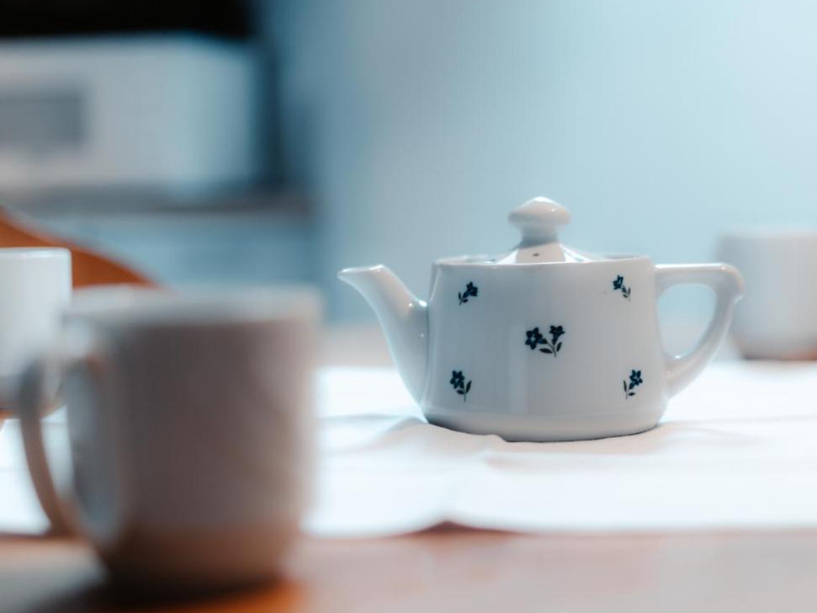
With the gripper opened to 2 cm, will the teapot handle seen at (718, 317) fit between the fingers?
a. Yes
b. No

b

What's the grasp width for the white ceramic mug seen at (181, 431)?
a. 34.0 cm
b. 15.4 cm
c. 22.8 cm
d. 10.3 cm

d

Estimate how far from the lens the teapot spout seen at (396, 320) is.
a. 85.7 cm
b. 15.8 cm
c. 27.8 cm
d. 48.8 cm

a

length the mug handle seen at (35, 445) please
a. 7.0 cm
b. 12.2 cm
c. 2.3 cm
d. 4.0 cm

a

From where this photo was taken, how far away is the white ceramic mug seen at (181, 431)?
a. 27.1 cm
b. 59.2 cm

b

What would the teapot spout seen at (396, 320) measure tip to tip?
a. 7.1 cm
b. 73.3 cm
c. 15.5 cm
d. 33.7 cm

a

